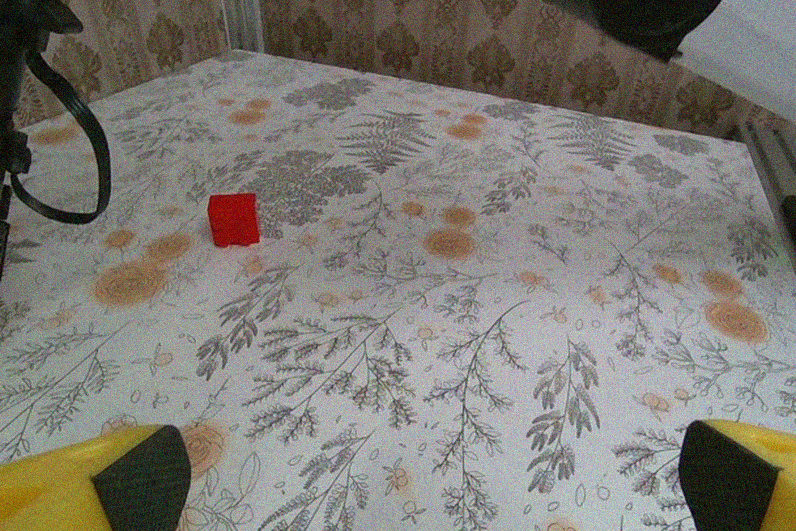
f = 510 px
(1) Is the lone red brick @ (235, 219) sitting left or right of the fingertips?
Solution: Left, I think.
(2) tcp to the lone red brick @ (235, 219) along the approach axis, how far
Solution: Something like 26.2 cm.
